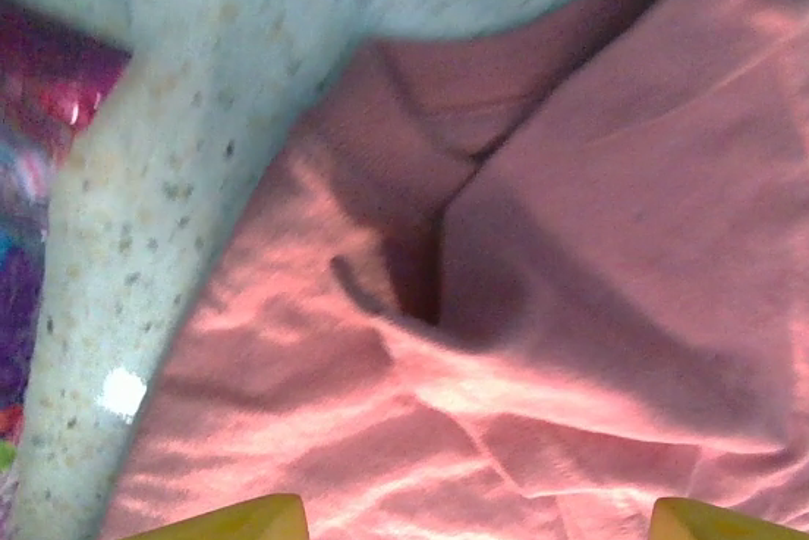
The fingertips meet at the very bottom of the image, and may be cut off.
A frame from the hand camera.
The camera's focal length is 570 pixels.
Could you estimate how far the pink cloth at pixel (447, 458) is from the camera? In centimeters, please. Leave out the unit. 17.9
Determine how far the end effector tips are from the packet. In centimeters, please. Leave out the unit. 10.5
How much lateral travel brings the tool tip in line with the pink cloth? In centimeters, please. Leave out the unit. Use signs: + is right. -0.9
